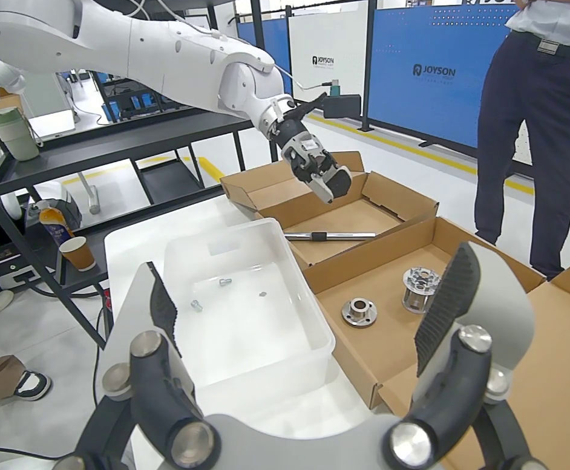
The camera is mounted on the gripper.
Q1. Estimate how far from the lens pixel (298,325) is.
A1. Approx. 44.7 cm

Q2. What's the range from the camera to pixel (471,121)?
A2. Approx. 192.2 cm

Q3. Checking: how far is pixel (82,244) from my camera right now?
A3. Approx. 95.9 cm

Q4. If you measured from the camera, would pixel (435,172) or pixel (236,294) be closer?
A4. Pixel (236,294)

